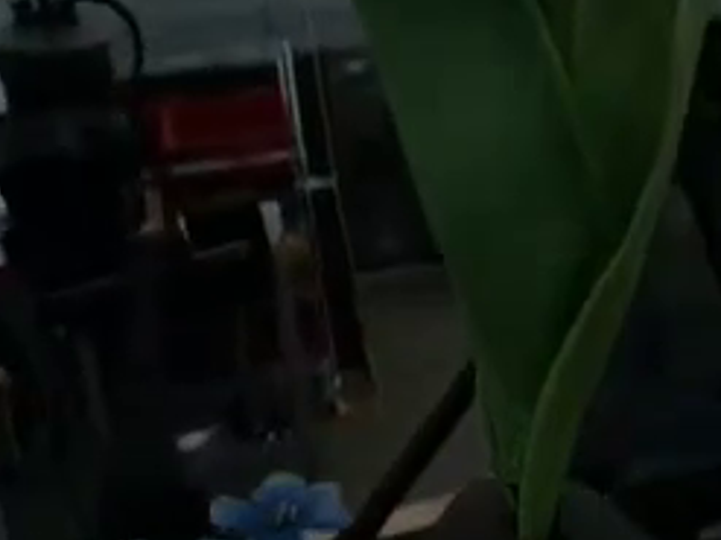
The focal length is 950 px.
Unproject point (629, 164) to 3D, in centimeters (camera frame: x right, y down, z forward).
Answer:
(2.9, -1.1, 10.0)

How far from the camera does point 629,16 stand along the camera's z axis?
10.4 cm

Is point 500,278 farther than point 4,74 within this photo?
No

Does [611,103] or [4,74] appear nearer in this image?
[611,103]

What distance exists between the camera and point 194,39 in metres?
4.838

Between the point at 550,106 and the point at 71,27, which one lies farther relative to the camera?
the point at 71,27

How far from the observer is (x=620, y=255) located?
98 mm

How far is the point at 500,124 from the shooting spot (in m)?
0.100

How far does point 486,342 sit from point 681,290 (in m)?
0.888

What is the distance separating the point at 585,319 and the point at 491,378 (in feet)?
0.039

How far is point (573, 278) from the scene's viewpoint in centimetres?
9.8

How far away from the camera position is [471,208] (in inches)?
3.96

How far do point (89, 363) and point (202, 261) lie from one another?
8.3cm

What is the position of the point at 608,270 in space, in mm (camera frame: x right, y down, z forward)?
(26, 0, 98)

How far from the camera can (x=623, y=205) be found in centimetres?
9.9

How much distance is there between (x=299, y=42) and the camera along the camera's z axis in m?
4.956

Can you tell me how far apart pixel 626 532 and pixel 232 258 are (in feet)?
1.435

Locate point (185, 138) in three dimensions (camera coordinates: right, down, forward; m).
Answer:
(-0.809, -0.605, 4.617)

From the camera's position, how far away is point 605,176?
101mm

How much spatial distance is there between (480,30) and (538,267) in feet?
0.083
